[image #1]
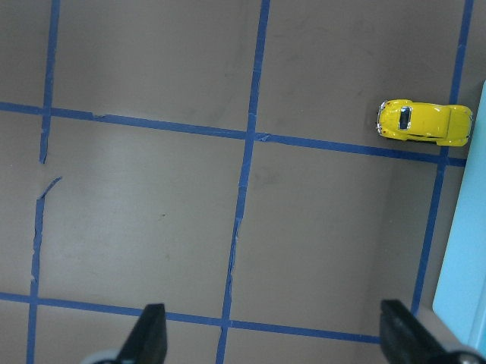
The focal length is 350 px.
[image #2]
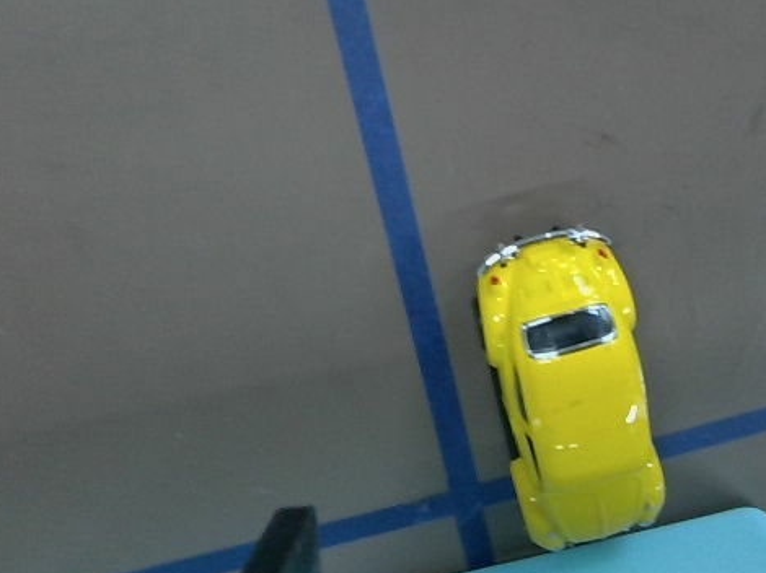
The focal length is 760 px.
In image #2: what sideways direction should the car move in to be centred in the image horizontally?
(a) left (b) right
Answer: (a) left
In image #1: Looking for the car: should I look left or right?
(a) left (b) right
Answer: (b) right
